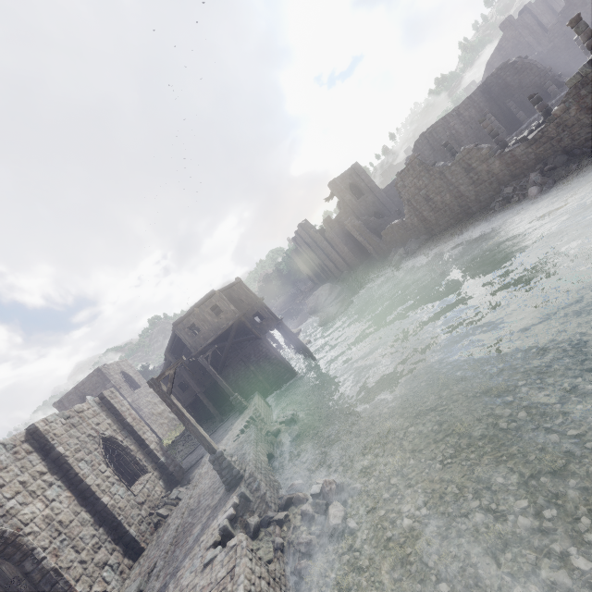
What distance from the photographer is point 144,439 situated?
16.6 m

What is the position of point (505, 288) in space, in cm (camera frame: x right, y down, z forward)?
(939, -35, 1327)

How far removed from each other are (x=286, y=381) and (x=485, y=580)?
877 inches

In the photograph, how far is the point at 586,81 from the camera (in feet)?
48.9

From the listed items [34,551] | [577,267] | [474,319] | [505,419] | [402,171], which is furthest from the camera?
[402,171]

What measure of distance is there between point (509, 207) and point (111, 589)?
28023mm

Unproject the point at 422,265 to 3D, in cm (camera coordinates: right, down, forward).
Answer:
(1147, -282, 2689)

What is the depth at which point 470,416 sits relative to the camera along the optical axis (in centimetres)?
830

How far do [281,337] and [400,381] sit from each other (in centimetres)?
4691

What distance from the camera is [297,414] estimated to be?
650 inches

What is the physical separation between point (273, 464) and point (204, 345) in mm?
12856

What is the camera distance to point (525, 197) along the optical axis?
63.0 feet

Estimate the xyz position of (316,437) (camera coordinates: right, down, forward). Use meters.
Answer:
(0.94, 6.39, 13.32)

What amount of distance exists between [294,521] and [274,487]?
7.59 ft

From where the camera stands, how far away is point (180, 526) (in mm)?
10992

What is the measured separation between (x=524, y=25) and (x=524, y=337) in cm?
5806

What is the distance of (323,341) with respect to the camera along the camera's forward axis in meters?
31.3

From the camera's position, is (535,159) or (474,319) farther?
(535,159)

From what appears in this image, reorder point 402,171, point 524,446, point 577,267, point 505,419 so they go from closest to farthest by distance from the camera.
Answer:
point 524,446, point 505,419, point 577,267, point 402,171

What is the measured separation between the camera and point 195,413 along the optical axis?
98.1ft

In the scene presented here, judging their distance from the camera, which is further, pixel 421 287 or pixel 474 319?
pixel 421 287

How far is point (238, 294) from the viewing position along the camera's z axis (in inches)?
1079

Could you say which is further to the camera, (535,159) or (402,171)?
(402,171)
